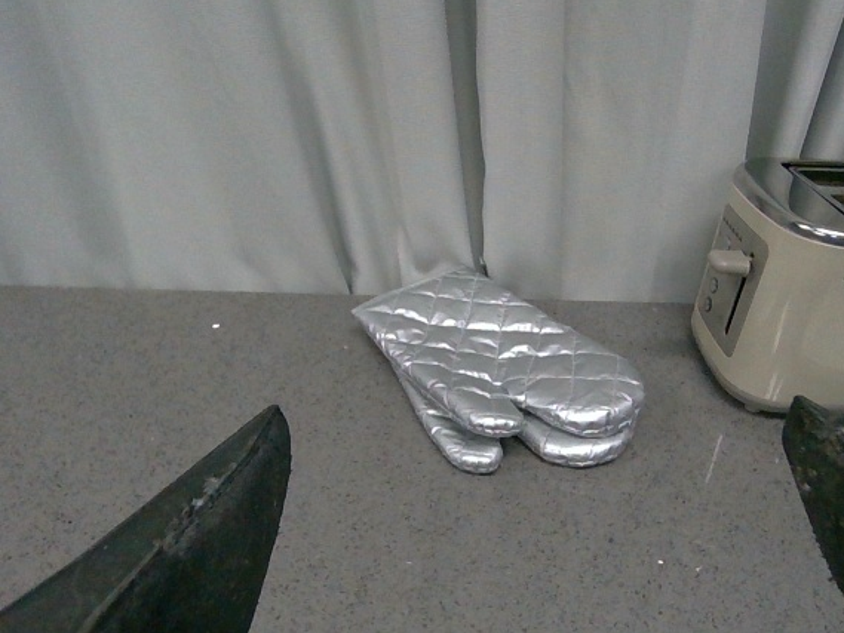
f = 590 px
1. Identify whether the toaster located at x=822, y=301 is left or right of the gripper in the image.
right
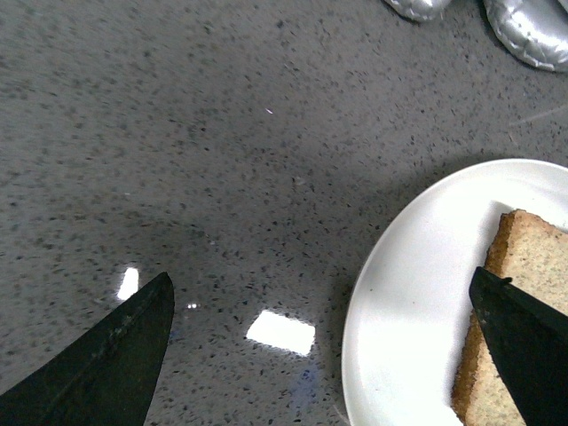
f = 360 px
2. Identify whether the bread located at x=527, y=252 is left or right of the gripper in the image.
right
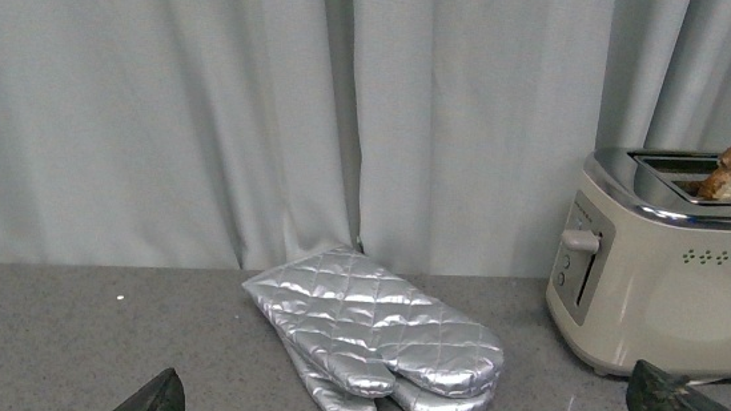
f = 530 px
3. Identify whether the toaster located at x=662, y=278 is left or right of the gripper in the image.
right
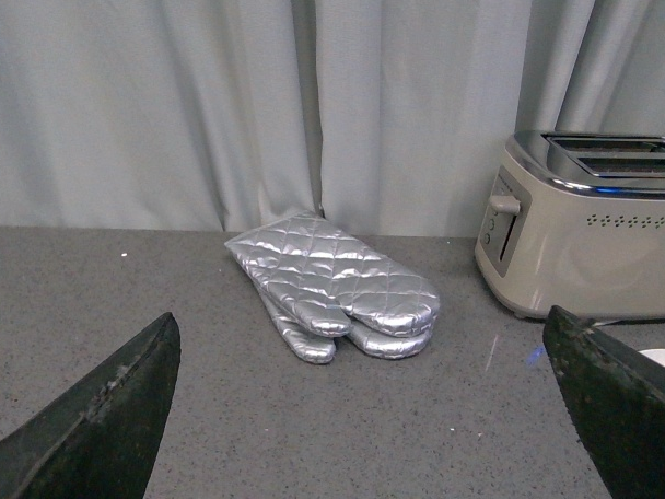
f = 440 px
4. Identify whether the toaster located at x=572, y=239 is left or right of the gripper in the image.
right
